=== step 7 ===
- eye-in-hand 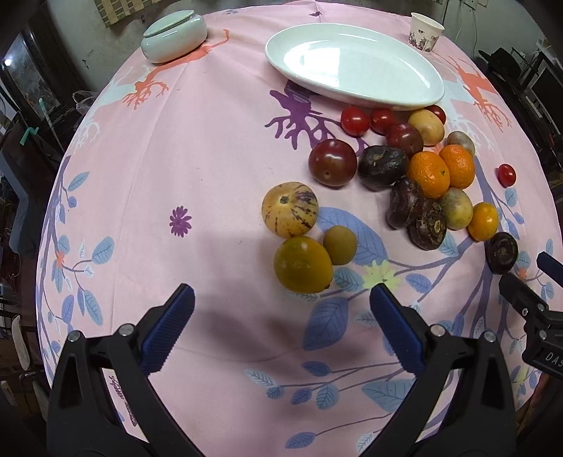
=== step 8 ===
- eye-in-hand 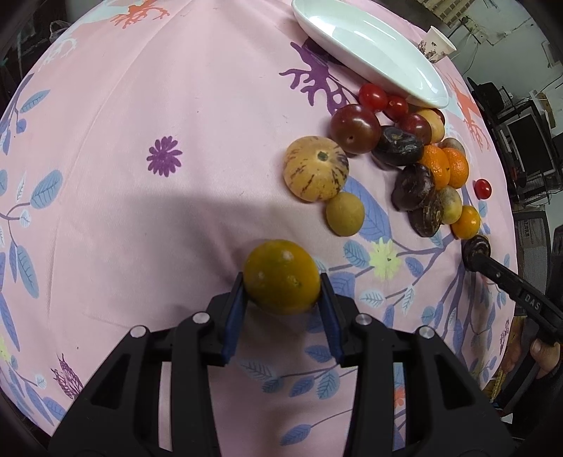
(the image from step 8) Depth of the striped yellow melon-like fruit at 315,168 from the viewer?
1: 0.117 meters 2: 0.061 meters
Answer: 1: 0.117 meters
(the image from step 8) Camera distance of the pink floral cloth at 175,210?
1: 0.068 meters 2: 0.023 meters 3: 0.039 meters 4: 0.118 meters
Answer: 4: 0.118 meters
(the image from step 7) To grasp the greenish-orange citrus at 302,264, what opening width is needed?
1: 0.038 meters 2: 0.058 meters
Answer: 1: 0.038 meters
